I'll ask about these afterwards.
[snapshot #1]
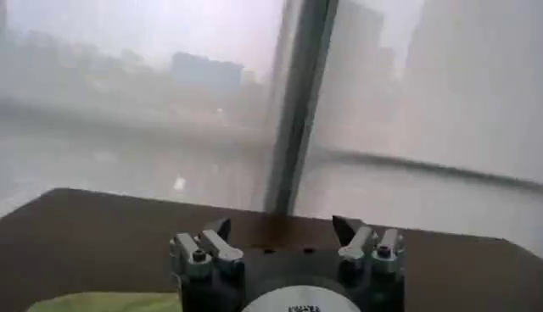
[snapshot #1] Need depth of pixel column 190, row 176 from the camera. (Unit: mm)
569 mm.
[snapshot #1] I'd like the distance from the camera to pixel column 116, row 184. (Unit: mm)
553 mm.
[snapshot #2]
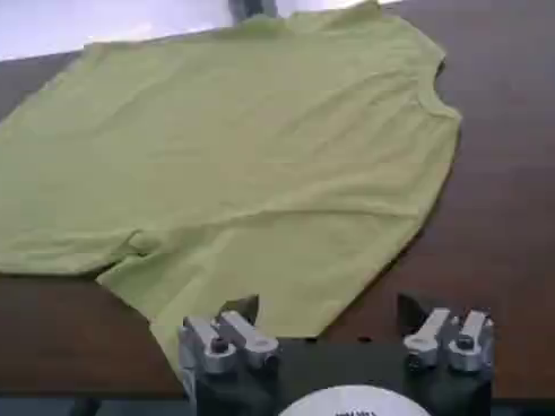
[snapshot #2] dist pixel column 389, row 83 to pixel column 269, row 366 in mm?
316 mm.
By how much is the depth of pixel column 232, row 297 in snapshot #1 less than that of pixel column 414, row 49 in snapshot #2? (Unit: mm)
276 mm.
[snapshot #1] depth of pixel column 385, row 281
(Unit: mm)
118 mm.
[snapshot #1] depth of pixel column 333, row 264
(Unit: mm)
124 mm.
